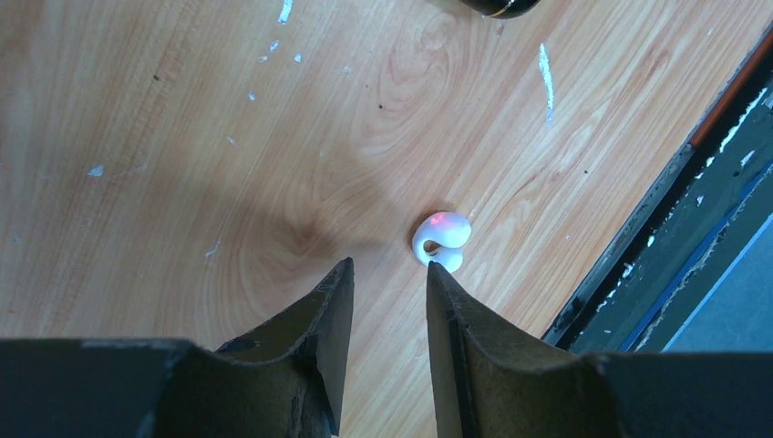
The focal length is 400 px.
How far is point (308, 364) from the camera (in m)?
0.063
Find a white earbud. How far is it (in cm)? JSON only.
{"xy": [442, 239], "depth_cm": 16.4}
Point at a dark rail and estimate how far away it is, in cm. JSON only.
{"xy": [694, 182], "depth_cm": 24.4}
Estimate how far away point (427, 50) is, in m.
0.134
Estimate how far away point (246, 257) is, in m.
0.139
